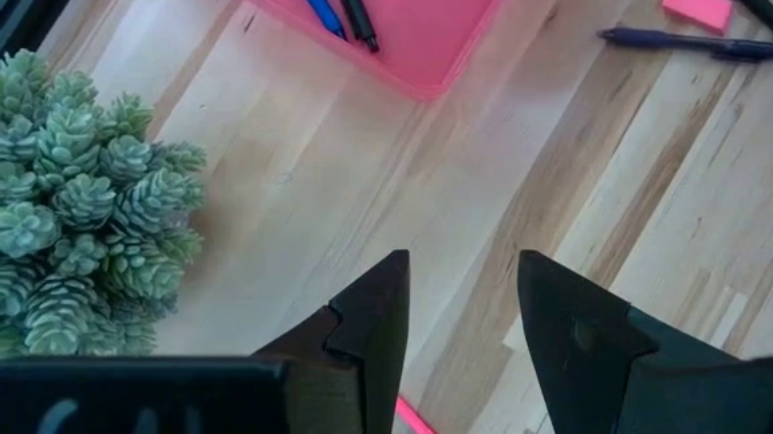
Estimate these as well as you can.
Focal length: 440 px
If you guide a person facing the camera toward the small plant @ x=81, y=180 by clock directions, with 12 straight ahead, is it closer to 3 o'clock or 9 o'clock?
3 o'clock

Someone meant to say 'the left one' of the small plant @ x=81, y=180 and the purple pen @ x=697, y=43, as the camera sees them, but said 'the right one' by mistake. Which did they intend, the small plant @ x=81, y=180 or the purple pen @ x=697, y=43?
the small plant

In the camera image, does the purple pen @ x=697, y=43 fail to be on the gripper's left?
yes

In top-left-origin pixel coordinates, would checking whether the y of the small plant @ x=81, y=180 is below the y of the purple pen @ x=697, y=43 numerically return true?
no

